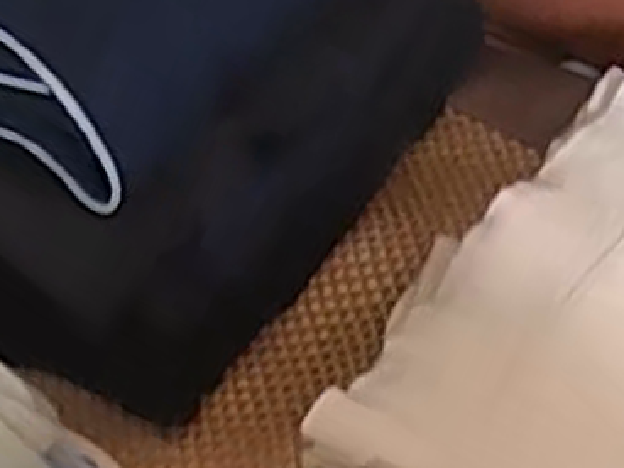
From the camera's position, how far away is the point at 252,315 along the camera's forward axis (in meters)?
0.55

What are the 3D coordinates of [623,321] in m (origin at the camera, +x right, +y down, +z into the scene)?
(0.120, 0.033, 0.522)

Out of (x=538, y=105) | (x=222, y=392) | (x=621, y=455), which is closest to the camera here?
(x=621, y=455)

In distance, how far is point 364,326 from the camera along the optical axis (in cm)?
58.7

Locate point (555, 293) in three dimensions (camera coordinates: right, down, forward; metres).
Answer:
(0.096, 0.023, 0.529)

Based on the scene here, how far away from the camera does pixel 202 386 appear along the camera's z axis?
53.9 cm

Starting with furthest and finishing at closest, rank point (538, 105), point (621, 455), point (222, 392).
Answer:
point (538, 105)
point (222, 392)
point (621, 455)

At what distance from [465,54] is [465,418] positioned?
20.2 centimetres

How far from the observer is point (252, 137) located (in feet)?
1.54

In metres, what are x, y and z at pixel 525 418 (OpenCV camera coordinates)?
(0.079, 0.068, 0.504)

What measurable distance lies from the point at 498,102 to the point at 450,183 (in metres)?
0.05

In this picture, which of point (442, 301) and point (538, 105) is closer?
point (442, 301)

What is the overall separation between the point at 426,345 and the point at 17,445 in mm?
173

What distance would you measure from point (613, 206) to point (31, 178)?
9.30 inches

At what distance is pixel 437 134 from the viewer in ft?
2.07

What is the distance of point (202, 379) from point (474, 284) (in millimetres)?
116

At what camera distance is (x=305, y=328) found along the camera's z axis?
1.878ft

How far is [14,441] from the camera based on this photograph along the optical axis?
42.5 cm

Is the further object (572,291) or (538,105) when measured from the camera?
(538,105)

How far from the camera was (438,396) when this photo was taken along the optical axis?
509mm

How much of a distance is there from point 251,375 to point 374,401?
0.236 ft

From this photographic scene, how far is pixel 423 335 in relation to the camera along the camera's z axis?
0.53 metres
